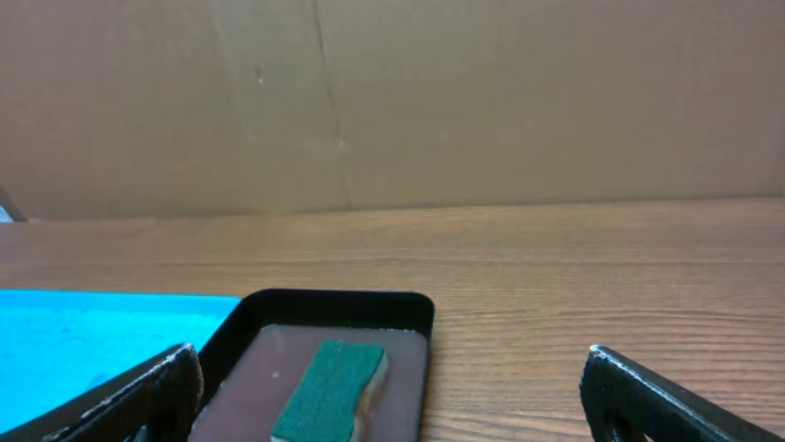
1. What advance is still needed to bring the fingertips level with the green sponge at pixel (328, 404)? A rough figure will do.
0.12 metres ahead.
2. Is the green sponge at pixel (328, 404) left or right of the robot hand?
Left, judging by the image.
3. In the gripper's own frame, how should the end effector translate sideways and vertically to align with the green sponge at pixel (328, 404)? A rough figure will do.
It's 0.04 metres left and 0.16 metres down.
